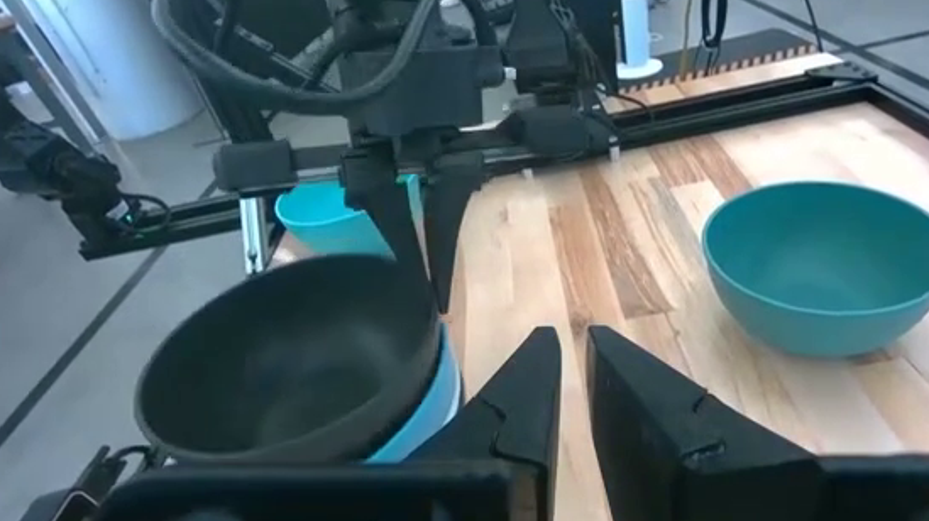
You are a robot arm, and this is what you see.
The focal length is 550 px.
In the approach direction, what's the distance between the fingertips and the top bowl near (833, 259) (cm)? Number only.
29
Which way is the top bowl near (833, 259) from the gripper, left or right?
right
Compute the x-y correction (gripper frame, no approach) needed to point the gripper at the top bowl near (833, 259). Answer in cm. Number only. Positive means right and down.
(23, 10)
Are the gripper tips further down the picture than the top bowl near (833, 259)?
yes
